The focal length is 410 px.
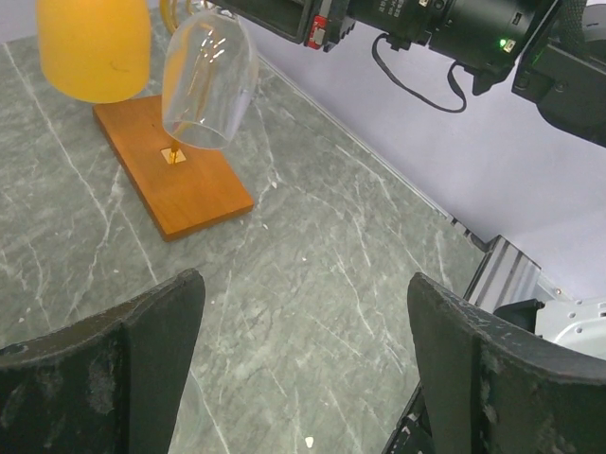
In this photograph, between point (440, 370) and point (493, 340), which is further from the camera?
point (440, 370)

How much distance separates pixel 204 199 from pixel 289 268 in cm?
13.7

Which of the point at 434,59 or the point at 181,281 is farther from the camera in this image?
the point at 434,59

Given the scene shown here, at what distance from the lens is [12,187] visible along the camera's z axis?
18.12 inches

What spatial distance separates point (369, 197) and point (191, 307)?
53.9cm

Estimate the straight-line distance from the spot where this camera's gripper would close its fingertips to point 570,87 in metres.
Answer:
0.198

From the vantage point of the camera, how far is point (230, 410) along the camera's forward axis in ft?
1.352

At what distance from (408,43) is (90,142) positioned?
0.425 m

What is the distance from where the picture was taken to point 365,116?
2.435ft

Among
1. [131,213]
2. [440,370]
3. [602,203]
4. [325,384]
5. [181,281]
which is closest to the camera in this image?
[440,370]

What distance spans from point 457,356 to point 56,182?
1.675 ft

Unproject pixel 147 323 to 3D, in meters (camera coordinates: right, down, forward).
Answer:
(-0.038, 0.024, 0.102)

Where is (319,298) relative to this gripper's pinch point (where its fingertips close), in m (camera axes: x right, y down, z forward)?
(0.021, 0.072, 0.368)

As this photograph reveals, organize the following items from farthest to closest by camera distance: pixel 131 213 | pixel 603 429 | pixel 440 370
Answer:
pixel 131 213, pixel 440 370, pixel 603 429

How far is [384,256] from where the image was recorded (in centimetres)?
59.3

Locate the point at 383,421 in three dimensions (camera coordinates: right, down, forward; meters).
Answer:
(0.093, 0.222, 0.460)

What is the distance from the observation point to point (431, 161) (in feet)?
2.328

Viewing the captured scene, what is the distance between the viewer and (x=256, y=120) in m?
0.653

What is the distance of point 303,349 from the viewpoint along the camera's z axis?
47.4 centimetres

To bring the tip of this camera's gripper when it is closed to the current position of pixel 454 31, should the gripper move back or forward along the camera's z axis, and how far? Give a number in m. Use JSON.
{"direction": "forward", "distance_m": 0.094}

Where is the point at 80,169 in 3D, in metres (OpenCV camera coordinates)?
(-0.266, -0.069, 0.500)

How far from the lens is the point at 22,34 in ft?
1.888

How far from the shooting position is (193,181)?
0.524 m

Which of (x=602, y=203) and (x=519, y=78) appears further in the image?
(x=602, y=203)

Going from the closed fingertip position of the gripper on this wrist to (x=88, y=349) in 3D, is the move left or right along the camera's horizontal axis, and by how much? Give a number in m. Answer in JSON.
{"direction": "left", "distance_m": 0.041}

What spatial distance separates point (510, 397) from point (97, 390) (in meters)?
0.076

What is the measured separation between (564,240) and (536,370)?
2.300ft
